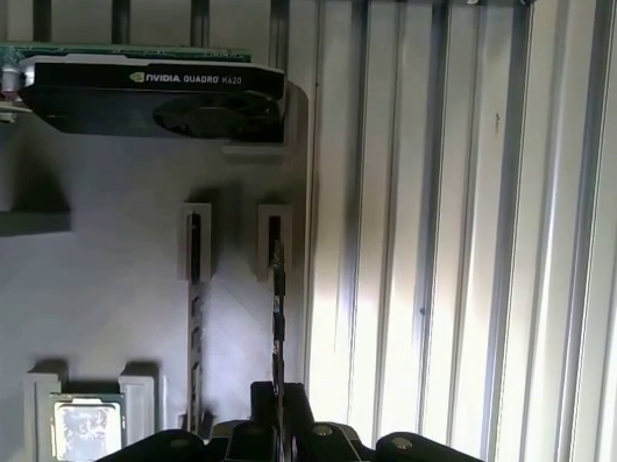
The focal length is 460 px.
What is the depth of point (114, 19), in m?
0.223
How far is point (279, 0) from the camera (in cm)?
22.1
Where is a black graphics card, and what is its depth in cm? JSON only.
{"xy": [84, 94], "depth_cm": 15.2}
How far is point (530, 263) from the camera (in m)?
0.235
